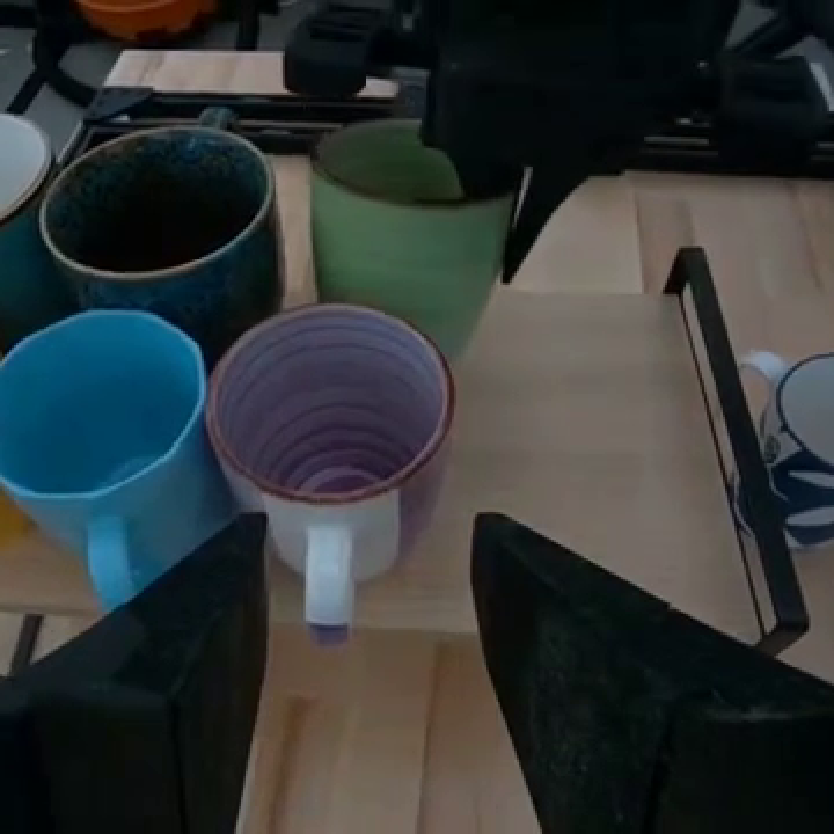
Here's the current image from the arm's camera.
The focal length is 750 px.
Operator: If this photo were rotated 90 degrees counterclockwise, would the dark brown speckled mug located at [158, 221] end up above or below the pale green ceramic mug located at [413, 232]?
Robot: Below.
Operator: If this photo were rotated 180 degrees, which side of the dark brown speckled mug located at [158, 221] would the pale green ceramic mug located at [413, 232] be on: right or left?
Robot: Left.
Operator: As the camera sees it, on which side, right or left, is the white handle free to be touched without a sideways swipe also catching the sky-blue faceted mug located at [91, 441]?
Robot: Right.
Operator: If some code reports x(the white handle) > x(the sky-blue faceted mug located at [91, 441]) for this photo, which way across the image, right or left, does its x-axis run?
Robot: Right.
